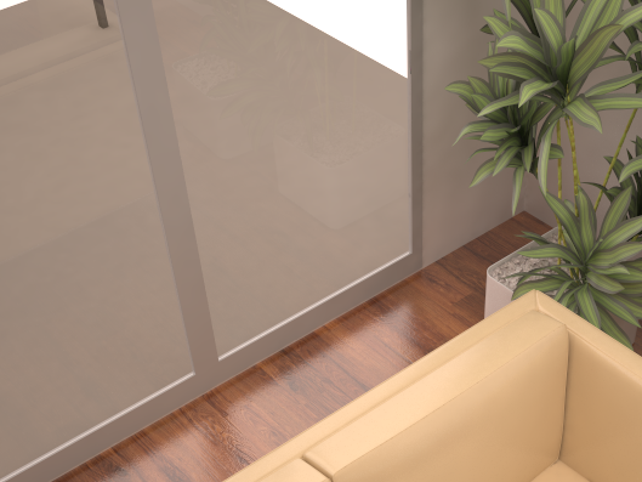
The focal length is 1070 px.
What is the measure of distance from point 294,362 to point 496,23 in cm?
151

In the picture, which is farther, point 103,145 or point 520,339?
point 103,145

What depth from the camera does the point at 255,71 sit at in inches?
132

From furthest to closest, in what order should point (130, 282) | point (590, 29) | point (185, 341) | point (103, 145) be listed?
point (185, 341) > point (130, 282) > point (103, 145) > point (590, 29)

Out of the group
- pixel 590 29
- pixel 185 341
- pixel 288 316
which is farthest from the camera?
pixel 288 316

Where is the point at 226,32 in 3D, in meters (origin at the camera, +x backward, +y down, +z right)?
(-3.23, -0.59, -0.27)

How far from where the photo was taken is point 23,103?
2.92m

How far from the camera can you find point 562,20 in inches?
112

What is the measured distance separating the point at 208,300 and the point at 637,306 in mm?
1420

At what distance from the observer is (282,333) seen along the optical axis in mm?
3963

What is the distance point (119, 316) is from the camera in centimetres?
344

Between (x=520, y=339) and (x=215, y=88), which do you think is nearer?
(x=520, y=339)

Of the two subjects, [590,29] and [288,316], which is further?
[288,316]

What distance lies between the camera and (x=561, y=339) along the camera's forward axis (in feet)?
9.20

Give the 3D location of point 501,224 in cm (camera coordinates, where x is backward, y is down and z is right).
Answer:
(-456, -7, 76)

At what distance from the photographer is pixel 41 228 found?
312 centimetres

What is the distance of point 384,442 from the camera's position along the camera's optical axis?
251 centimetres

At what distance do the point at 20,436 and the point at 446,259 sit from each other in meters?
1.86

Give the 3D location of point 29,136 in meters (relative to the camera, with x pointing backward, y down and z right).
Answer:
(-2.97, -0.27, -0.77)

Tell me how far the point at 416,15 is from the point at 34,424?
1.82 metres

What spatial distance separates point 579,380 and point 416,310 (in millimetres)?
1347

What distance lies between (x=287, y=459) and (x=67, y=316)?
107 cm

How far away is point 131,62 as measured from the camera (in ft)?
10.0
